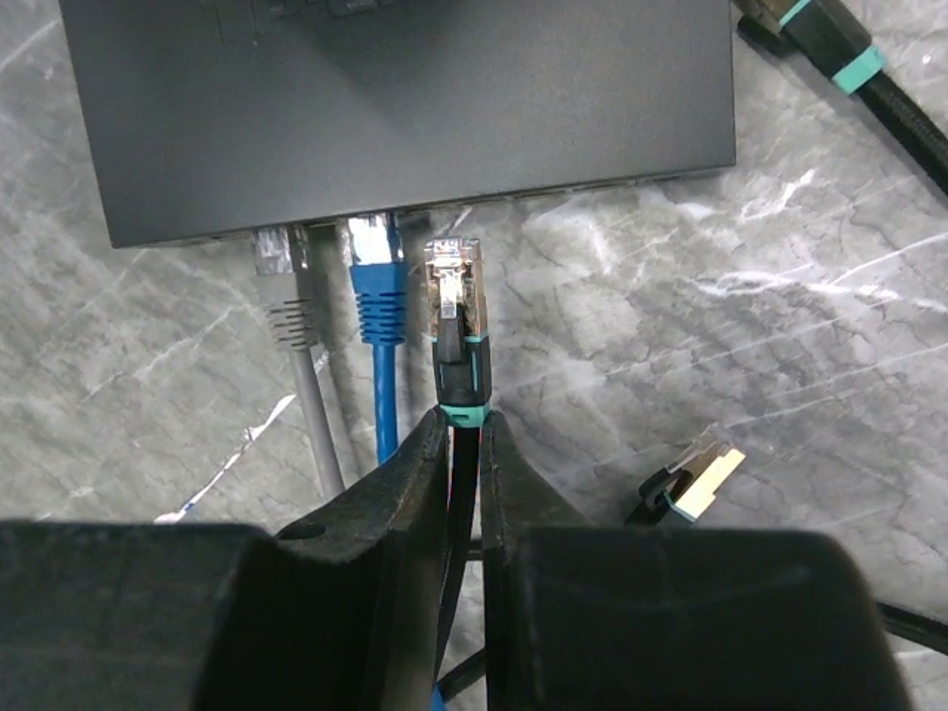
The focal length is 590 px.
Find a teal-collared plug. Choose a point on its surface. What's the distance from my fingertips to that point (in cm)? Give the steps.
Where the fingertips would meet: pixel (464, 425), depth ≈ 14.9 cm
Teal-collared plug: pixel (452, 259), depth ≈ 12.6 cm
Forward = object depth − fingertip depth = 12.6 − 14.9 = -2.3 cm
Right of the fingertips ≈ -0.2 cm
Down from the fingertips ≈ -3.8 cm
Straight-line distance = √(forward² + right² + down²) = √((-2.3)² + (-0.2)² + (-3.8)²) = 4.4 cm
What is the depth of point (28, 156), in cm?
18.7
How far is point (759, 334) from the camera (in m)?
0.148
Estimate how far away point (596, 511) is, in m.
0.167
